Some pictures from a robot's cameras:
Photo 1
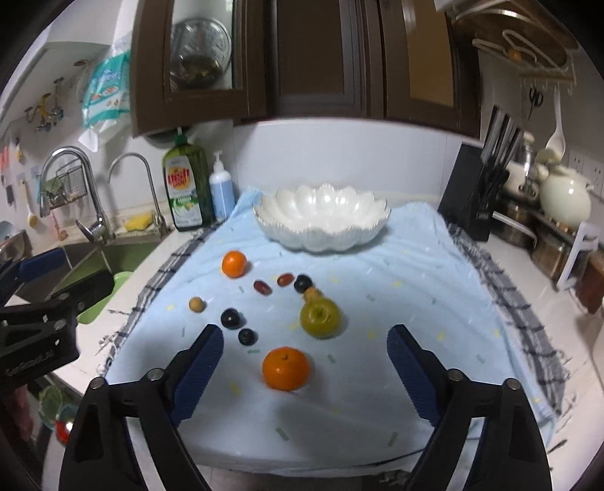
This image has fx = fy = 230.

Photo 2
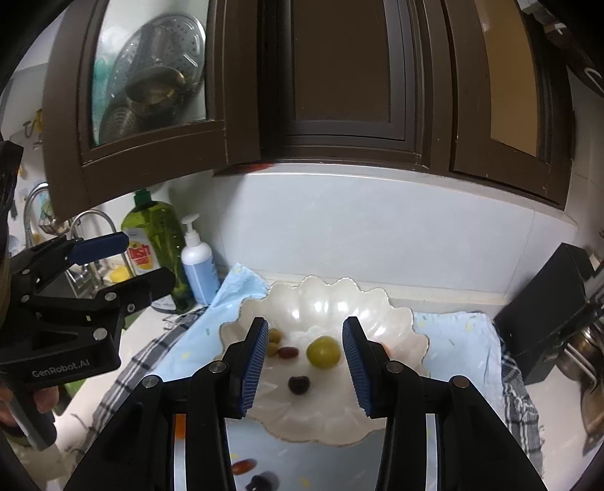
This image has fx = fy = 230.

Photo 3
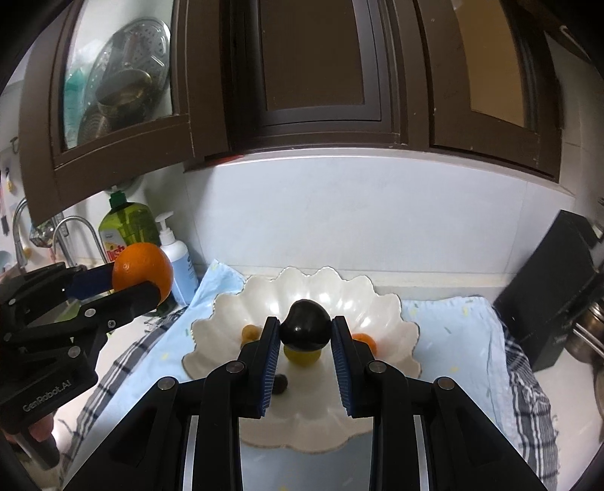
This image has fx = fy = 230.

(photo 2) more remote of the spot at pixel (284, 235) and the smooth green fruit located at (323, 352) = The spot at pixel (284, 235)
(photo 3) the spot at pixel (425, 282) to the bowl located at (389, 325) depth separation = 3 inches
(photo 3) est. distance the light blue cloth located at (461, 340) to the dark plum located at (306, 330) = 12 inches
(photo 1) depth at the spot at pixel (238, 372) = 9 inches
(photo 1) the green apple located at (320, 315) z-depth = 10 inches
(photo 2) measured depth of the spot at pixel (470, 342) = 12 inches
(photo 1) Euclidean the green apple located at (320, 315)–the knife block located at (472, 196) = 18 inches
